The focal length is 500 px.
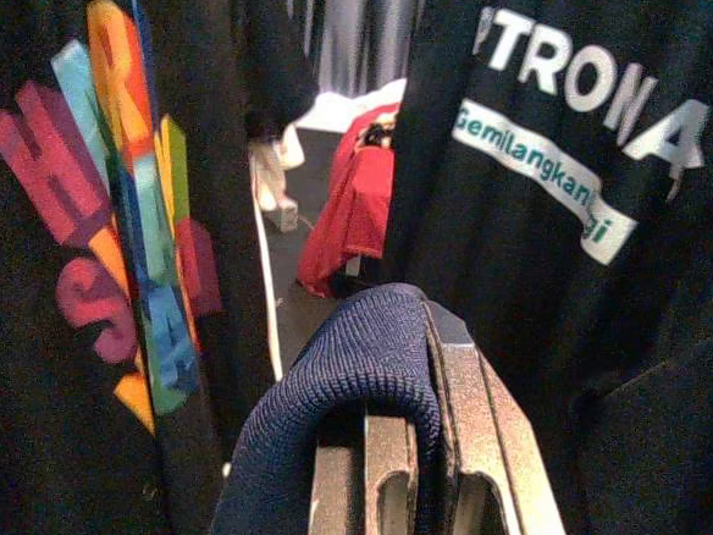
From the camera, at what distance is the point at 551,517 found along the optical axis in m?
0.062

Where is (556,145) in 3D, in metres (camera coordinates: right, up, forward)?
(0.165, 0.101, 0.403)

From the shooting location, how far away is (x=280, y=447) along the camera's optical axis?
0.075 m

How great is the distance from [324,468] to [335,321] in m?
0.031

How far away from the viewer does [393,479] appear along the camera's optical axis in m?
0.065

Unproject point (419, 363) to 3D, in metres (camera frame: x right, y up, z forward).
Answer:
(0.010, -0.015, 0.077)

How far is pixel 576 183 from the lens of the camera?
386 millimetres

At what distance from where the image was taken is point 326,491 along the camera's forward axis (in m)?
0.065

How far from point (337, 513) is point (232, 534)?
0.035 metres

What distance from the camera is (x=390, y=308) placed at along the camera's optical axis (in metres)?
0.095

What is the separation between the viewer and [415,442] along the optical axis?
6.9cm

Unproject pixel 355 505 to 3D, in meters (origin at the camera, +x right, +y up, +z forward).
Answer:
(0.000, -0.030, 0.063)

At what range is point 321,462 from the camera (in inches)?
2.68

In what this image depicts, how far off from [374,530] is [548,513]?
22 mm

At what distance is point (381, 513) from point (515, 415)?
24 mm

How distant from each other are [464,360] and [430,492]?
0.069ft

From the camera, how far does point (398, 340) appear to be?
0.271 feet
